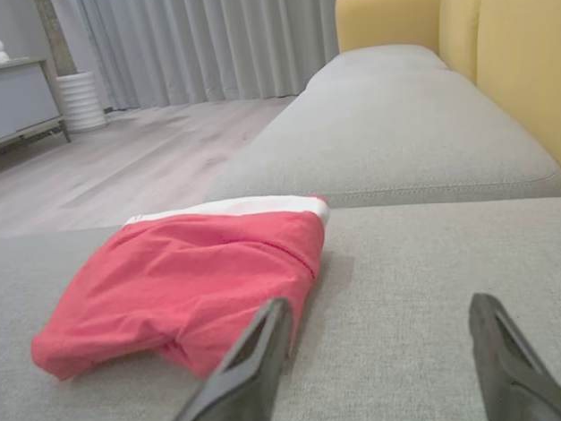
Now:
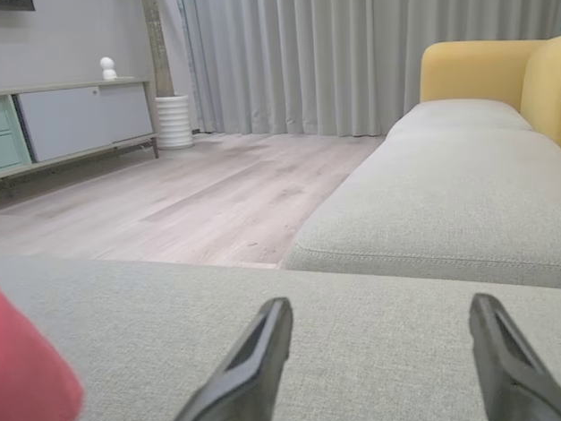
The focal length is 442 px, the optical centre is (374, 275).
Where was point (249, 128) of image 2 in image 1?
[165, 100]
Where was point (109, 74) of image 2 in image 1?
[0, 57]
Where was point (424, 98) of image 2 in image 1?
[342, 49]
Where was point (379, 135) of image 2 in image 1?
[301, 92]
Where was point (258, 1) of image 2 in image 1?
out of view
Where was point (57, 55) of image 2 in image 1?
out of view
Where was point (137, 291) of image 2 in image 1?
[36, 254]
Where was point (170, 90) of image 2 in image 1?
[72, 68]
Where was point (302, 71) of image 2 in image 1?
[214, 32]
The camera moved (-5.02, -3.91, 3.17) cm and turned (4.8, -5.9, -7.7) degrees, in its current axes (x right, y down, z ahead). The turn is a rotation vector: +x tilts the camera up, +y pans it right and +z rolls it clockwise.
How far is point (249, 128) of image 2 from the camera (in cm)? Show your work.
Same point in image 1: (165, 100)
Lens distortion: small
Without the rotation = (165, 100) rotated by (-4.8, 5.9, 7.7) degrees = (244, 126)
Disparity in x = 244 - 249 = -5 px, too small to triangulate
Depth ≈ 393.2 cm
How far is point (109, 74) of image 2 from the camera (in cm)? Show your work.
Same point in image 1: (0, 57)
Lens distortion: too large to triangulate
Depth ≈ 276.3 cm
